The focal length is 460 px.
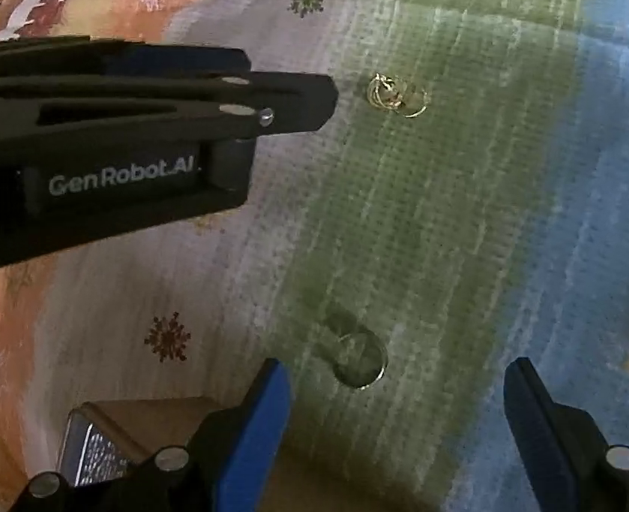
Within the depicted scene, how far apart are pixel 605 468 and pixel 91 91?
0.120 metres

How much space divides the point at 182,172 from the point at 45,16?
40.9cm

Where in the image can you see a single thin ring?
(358, 361)

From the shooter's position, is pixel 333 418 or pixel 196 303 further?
pixel 196 303

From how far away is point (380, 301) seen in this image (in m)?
0.170

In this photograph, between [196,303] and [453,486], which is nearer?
[453,486]

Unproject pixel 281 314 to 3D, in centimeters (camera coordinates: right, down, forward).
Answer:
(-1.3, 2.3, 18.3)

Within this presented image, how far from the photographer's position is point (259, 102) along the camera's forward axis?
11.6 centimetres

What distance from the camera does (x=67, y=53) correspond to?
123 millimetres

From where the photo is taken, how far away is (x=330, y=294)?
178 millimetres

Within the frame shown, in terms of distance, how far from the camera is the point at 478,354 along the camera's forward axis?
0.497 ft

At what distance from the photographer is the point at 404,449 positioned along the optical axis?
0.155 m

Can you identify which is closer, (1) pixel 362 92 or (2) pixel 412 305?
(2) pixel 412 305

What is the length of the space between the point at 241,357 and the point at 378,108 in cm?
11.8

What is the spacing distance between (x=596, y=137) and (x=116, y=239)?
0.729 feet

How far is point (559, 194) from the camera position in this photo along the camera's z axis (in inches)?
5.89

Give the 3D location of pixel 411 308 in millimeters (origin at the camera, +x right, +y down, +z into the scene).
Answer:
(35, 19, 165)

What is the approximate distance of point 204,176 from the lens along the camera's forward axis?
0.079 meters
